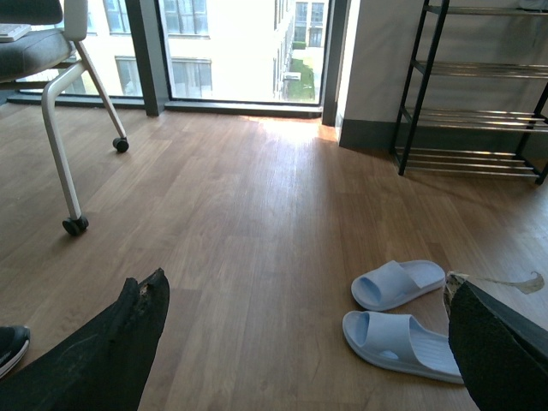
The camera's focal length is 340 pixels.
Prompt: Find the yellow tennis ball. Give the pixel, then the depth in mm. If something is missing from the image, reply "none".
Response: none

